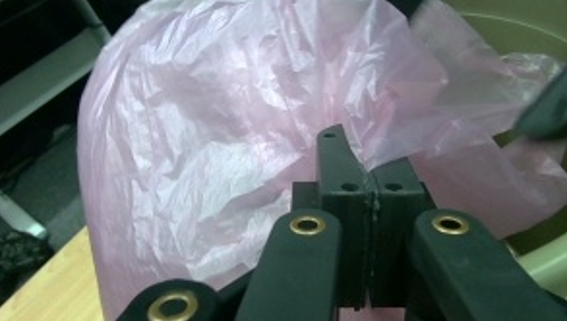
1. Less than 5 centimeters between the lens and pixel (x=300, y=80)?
no
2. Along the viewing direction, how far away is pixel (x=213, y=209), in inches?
4.1 inches
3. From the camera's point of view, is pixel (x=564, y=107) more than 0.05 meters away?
yes
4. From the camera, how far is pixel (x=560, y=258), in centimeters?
8.4 centimeters
